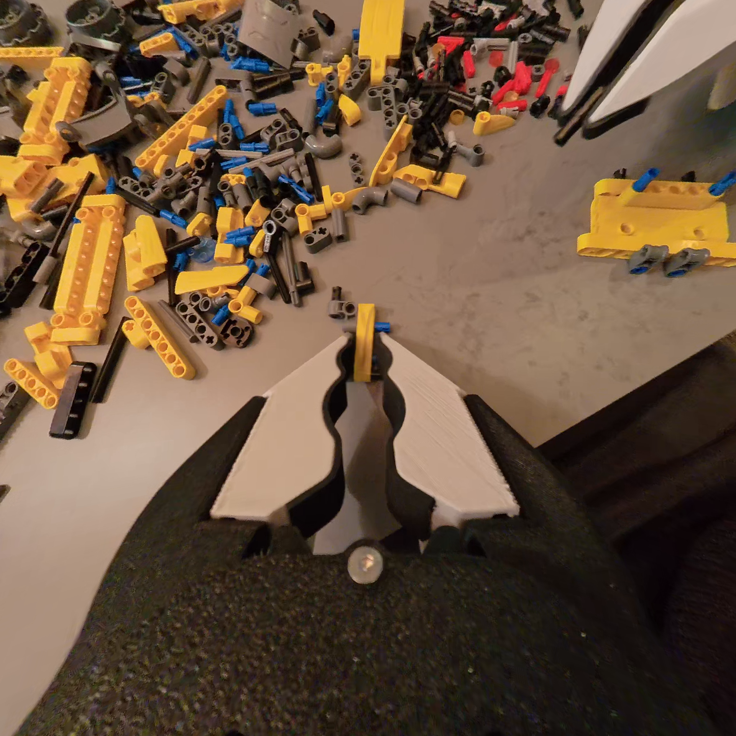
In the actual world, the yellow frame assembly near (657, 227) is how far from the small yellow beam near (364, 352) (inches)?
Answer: 6.1 in
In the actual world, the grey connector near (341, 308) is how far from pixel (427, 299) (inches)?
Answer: 1.7 in
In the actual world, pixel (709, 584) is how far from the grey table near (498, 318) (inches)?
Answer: 7.4 in
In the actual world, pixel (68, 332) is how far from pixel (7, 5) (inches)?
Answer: 10.0 in
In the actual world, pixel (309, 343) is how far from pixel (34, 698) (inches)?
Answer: 7.7 in
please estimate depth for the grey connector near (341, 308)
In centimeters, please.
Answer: 15.6 cm
